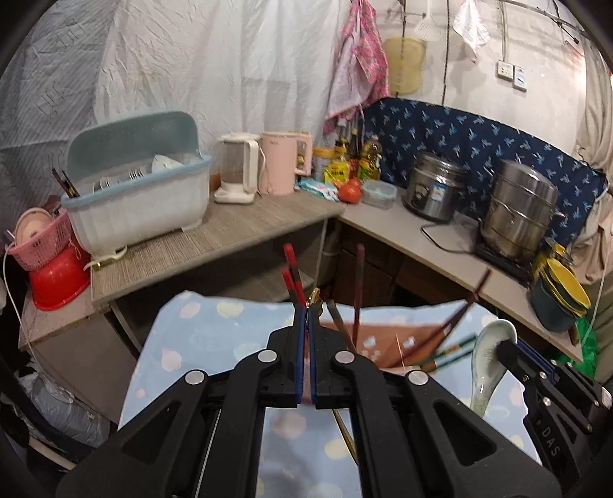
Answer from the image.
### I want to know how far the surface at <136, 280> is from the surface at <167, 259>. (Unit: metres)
~0.092 m

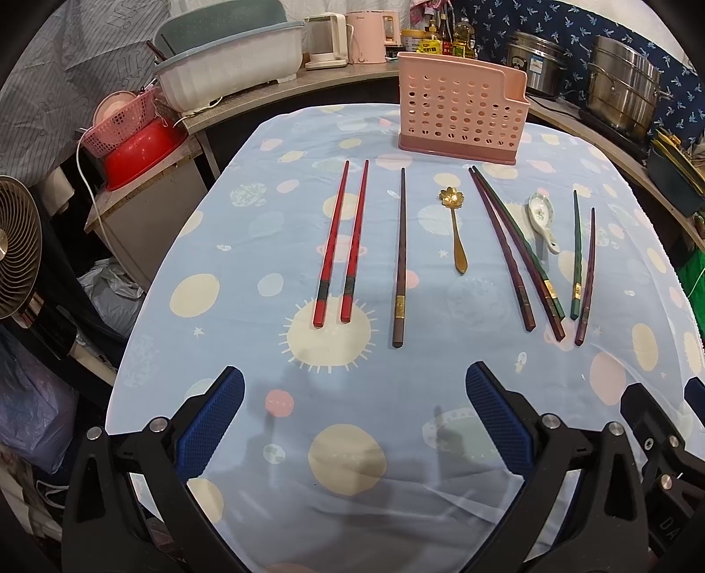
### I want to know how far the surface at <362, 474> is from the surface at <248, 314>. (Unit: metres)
~0.151 m

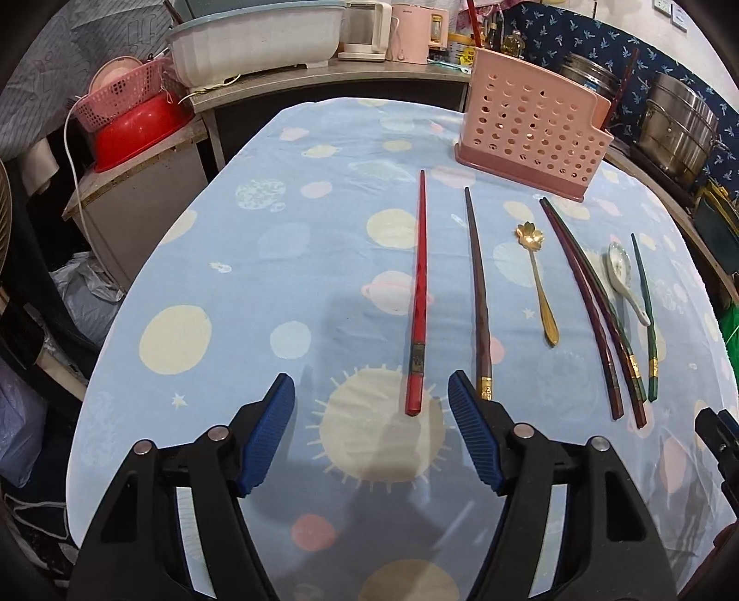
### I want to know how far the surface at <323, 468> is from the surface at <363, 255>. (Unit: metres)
~0.140 m

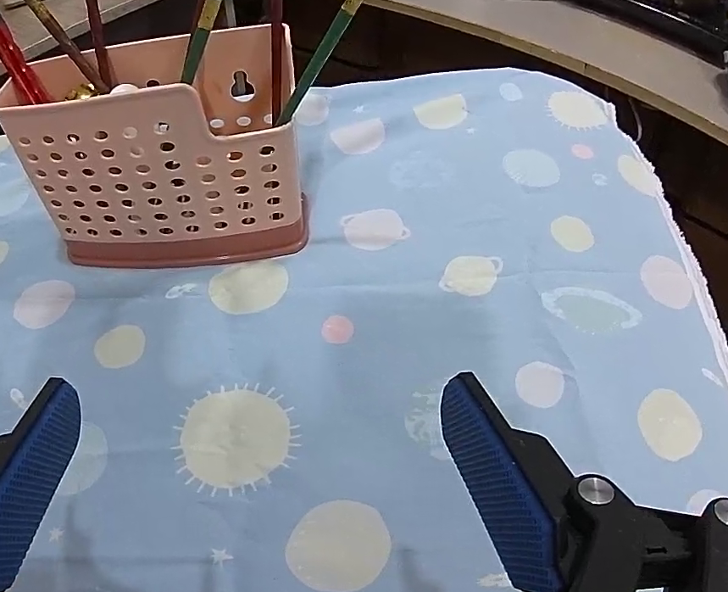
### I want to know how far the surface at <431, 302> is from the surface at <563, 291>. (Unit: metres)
~0.091 m

